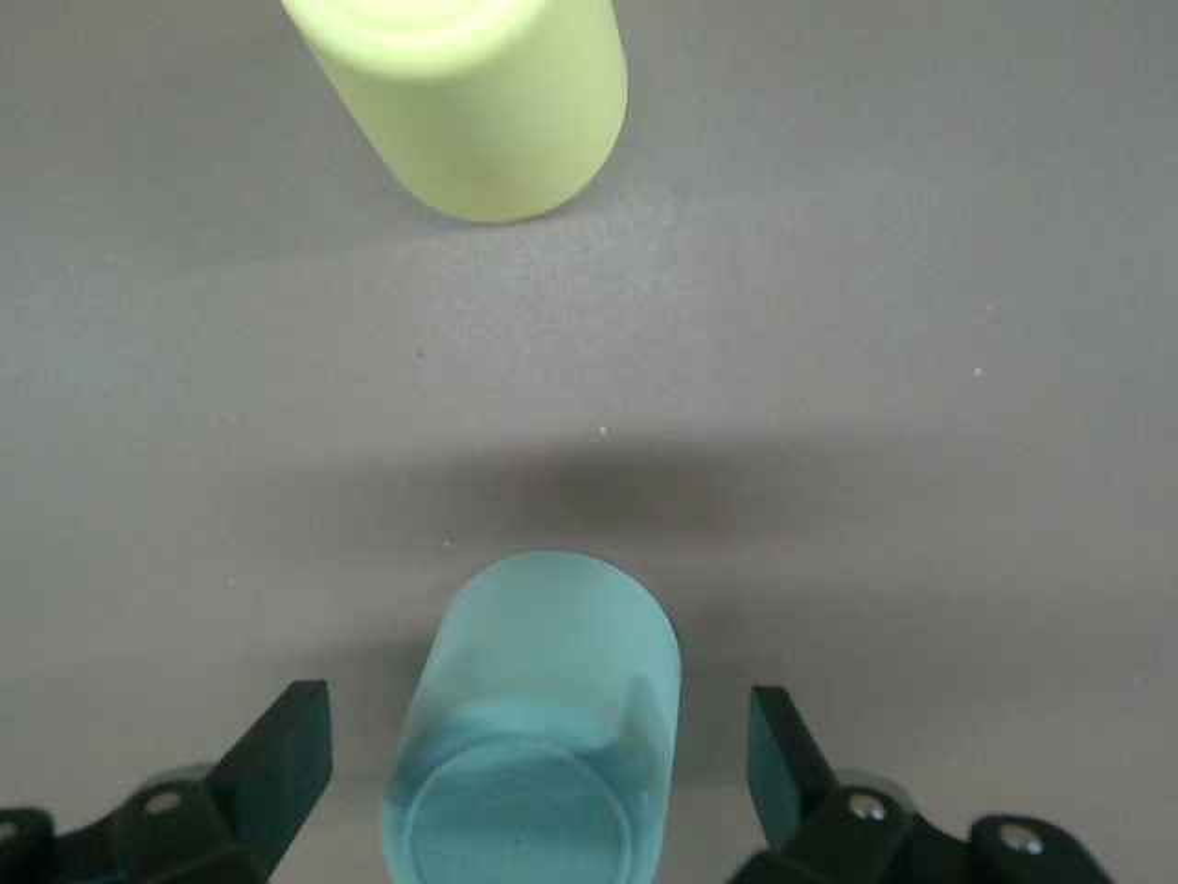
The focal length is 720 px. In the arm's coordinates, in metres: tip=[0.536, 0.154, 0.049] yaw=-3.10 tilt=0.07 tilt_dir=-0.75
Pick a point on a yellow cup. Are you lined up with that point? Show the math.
Yellow cup: at (470, 93)
Where the gripper would land: (546, 704)
Error right in the image: about -0.010 m
Error up in the image: about 0.128 m
Image right, in the arm's axes = (cos(yaw), sin(yaw)) = (cos(-3.10), sin(-3.10)) = (-0.999, -0.042)
Image up, in the arm's axes = (-sin(yaw), cos(yaw)) = (0.042, -0.999)
Move = error right * image right + error up * image up = -0.010 * (-0.999, -0.042) + 0.128 * (0.042, -0.999) = (0.015, -0.127) m
New position = tip + move = (0.536, 0.154) + (0.015, -0.127) = (0.551, 0.027) m
Distance to move = sqrt(0.015^2 + (-0.127)^2) = 0.128 m
Lined up (within 0.02 m)? 0.128 >= 0.02, so no
